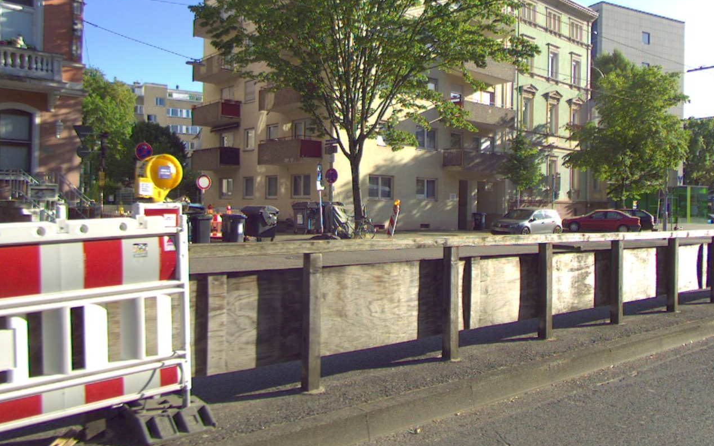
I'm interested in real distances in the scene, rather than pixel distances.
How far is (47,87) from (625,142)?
110ft

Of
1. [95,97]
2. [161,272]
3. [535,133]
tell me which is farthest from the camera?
[95,97]

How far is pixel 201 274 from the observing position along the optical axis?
342cm

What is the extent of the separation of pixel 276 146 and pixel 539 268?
23.1m

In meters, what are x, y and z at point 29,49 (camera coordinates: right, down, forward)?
(-10.14, -5.15, 16.67)

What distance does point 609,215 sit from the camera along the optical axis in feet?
112

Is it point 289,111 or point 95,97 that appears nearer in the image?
point 289,111

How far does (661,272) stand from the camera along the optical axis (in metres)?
7.48

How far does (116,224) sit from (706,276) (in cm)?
2073

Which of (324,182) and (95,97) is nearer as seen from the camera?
(324,182)

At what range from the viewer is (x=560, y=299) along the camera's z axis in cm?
603

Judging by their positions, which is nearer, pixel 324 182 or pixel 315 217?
pixel 315 217

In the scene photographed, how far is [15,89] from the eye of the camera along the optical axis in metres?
17.3

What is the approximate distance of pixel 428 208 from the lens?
3197cm

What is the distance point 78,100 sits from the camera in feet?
61.0

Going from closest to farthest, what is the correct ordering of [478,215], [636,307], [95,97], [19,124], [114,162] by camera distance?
1. [636,307]
2. [19,124]
3. [478,215]
4. [95,97]
5. [114,162]

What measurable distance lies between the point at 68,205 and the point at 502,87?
91.7 ft

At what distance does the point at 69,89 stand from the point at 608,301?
18.0 m

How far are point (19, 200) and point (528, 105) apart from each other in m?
32.4

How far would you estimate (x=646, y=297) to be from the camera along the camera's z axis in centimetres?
813

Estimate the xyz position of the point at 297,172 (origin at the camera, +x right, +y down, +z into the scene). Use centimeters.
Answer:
(-324, -262, 2982)

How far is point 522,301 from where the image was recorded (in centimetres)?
558

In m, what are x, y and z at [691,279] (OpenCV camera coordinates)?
(4.75, 0.76, 8.11)
